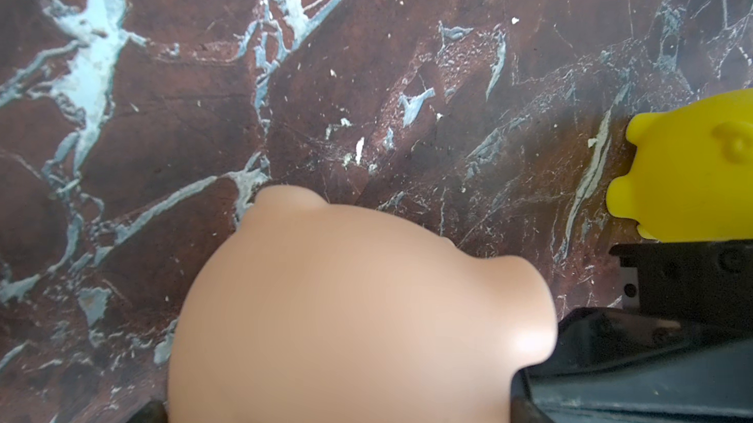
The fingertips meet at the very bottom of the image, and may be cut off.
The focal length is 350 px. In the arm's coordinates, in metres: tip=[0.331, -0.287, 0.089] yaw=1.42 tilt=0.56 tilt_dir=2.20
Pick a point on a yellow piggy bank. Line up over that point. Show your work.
Yellow piggy bank: pixel (725, 165)
Going straight down, the gripper lands at: (335, 411)
Error right in the picture ~ 0.237 m
Error up in the picture ~ 0.067 m
Picture right, in the arm's axes = (cos(yaw), sin(yaw)) = (cos(1.42), sin(1.42)) = (0.150, 0.989)
Picture up, in the arm's axes = (-sin(yaw), cos(yaw)) = (-0.989, 0.150)
Move = error right * picture right + error up * picture up = 0.237 * (0.150, 0.989) + 0.067 * (-0.989, 0.150) = (-0.031, 0.244) m
Target = tip + move = (0.331, -0.287) + (-0.031, 0.244) = (0.300, -0.043) m
Length of the move = sqrt((-0.031)**2 + 0.244**2) = 0.246 m
Lined up before moving (within 0.02 m)? 0.246 >= 0.02, so no
